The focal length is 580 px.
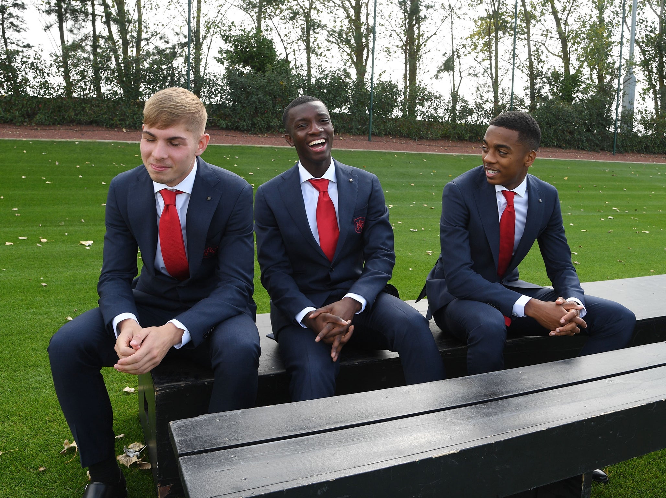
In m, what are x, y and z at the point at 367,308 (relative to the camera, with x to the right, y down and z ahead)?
(0.19, 0.32, 3.11)

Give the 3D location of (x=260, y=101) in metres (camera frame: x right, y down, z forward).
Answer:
(-2.25, -4.60, 17.98)

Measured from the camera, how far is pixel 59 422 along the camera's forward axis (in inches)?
128

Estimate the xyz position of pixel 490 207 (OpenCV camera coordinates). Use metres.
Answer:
(0.92, -0.24, 3.36)

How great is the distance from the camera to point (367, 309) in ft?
10.2

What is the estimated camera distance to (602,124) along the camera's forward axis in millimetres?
23297

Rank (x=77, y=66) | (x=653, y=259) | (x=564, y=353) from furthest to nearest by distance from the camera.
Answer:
1. (x=77, y=66)
2. (x=653, y=259)
3. (x=564, y=353)

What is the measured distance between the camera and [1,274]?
5.75 metres

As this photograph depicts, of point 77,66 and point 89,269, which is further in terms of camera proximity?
point 77,66

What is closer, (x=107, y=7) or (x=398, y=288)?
(x=398, y=288)

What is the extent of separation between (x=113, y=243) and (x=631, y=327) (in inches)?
110

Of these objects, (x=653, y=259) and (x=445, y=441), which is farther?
(x=653, y=259)

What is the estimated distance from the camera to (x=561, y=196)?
13367 mm

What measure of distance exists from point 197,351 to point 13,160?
1164cm

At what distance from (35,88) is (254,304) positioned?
15.5 m

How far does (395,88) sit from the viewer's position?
20344 millimetres

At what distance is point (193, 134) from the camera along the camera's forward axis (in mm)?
2887

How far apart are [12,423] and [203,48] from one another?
1656cm

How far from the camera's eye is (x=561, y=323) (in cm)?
296

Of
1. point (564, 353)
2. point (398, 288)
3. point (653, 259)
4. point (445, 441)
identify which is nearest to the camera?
point (445, 441)

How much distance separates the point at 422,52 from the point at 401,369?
21145mm

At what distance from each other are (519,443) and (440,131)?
20.2 m

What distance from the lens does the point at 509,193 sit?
3.40 metres
